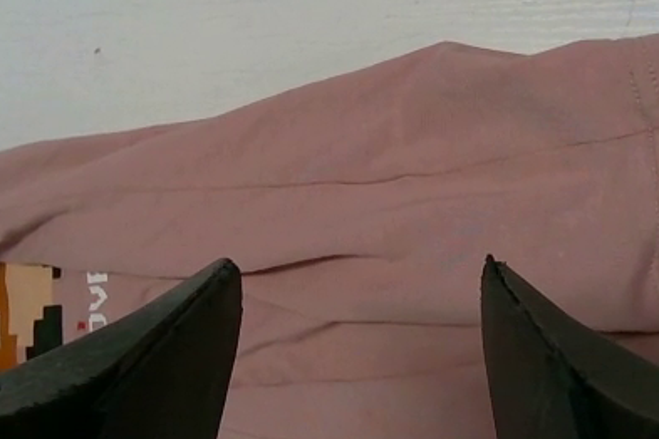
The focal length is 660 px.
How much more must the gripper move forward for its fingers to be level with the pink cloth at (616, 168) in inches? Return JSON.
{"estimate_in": 2.5}
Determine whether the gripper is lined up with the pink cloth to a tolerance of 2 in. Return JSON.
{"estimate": false}
